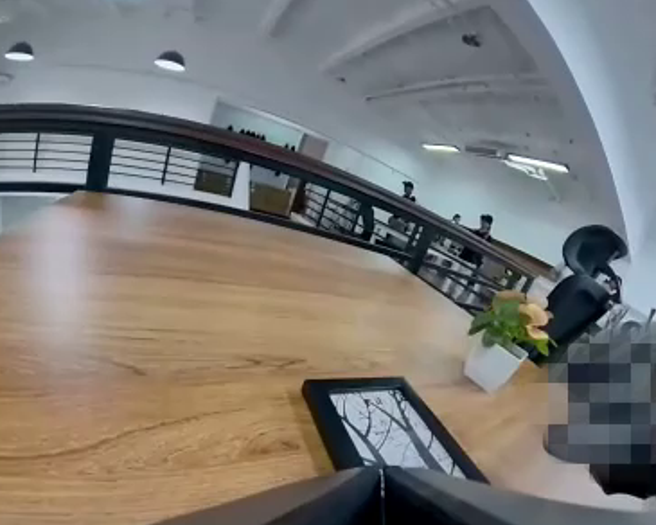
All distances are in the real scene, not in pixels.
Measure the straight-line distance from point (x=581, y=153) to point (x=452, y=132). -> 2.63 m
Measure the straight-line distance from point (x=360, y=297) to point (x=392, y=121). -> 6.44 m
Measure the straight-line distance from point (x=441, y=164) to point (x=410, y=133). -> 0.97 m
